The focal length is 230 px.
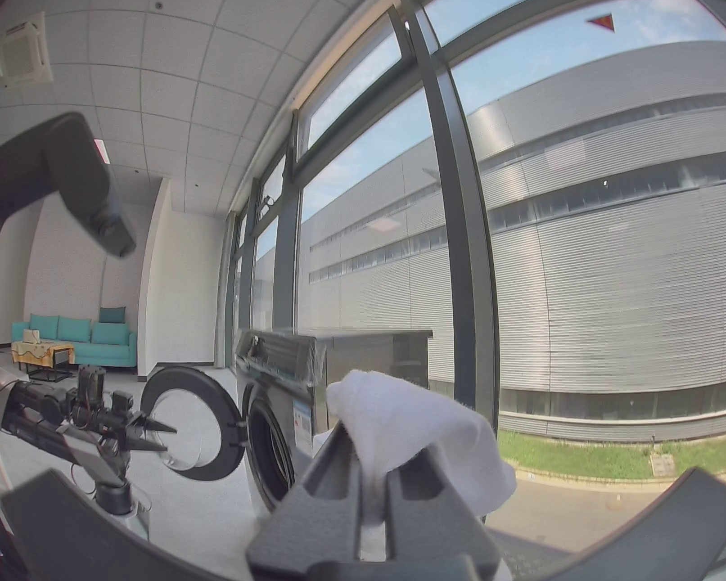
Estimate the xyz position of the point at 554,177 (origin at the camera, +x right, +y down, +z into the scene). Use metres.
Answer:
(0.546, -0.323, 0.501)

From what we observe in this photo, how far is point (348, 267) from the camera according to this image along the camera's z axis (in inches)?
50.17

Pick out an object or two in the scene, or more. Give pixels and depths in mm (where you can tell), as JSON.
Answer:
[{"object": "washing machine", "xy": [303, 373], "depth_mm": 410}, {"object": "white garment", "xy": [402, 436]}]

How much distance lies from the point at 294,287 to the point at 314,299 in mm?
360

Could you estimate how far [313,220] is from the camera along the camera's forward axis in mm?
1683

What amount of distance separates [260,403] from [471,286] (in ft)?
2.236

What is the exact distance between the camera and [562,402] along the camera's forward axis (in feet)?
1.649

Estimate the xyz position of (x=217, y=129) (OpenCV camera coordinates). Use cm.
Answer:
(-175.6, -190.1, 217.6)

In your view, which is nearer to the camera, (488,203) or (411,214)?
(488,203)

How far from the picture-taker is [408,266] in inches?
36.95

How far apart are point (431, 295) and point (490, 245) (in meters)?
0.277

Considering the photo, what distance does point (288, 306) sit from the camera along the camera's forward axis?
5.952 feet

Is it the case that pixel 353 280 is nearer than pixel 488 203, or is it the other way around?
pixel 488 203

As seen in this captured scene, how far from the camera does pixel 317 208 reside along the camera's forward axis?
1652 millimetres

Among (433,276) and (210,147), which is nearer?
(433,276)

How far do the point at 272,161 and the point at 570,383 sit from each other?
3.581 meters

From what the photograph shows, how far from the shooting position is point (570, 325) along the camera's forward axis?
518 mm

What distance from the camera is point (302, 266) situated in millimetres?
1749
